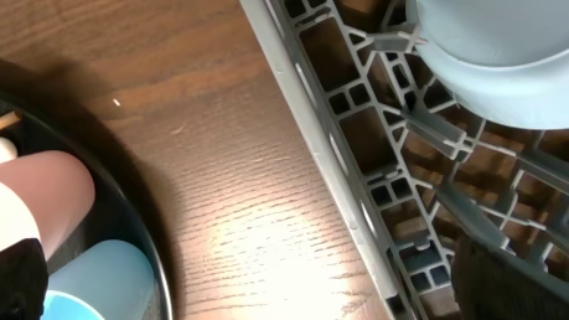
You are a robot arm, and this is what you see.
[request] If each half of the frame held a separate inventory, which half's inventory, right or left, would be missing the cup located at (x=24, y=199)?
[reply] Right.
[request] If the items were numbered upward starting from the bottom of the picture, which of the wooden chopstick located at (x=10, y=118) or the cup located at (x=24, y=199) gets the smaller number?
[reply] The cup.
